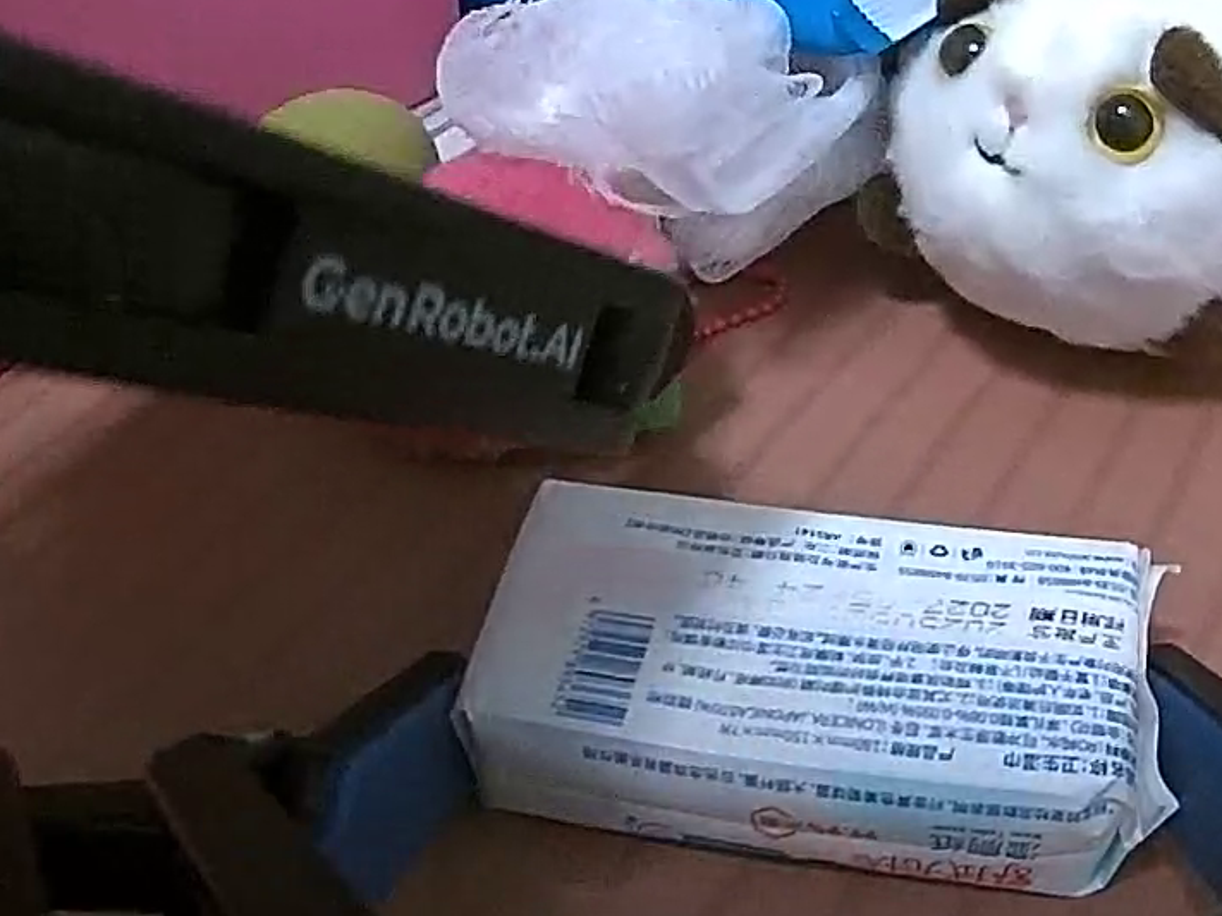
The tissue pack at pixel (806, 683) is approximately four centimetres in width.
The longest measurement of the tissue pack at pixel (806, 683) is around seven centimetres.
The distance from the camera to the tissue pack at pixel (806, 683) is thirteen centimetres.
